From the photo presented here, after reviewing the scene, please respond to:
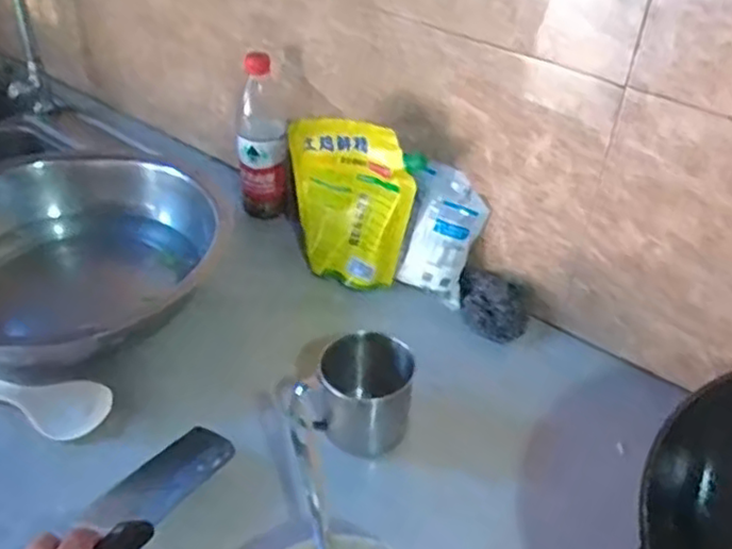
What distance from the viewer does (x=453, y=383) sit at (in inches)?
30.38

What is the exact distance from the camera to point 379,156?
808 millimetres

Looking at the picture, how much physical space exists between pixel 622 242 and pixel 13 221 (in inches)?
28.46

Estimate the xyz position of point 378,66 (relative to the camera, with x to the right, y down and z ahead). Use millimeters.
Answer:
(15, -242, 836)

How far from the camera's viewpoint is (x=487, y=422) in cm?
72.9

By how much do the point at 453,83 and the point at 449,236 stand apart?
0.17 meters

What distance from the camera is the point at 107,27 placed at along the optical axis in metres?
1.19

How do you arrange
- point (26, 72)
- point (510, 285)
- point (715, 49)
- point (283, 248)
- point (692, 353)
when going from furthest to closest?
1. point (26, 72)
2. point (283, 248)
3. point (510, 285)
4. point (692, 353)
5. point (715, 49)

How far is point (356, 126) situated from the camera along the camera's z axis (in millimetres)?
795

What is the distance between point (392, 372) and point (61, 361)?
380mm

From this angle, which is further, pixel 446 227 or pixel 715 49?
pixel 446 227

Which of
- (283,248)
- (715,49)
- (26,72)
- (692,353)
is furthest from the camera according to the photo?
(26,72)

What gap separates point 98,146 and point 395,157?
2.446ft

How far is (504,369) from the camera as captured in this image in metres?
0.79

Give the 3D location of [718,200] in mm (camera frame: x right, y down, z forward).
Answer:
(326, -68, 651)

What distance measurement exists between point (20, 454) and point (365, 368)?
13.27 inches

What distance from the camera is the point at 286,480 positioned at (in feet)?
2.16

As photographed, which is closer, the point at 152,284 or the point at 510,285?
the point at 510,285

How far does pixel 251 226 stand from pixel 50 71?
0.47 metres

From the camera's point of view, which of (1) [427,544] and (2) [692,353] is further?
(2) [692,353]

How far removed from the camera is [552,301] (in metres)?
0.83

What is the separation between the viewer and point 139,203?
0.89 metres

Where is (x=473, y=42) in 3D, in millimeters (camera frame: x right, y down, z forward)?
(112, -240, 739)
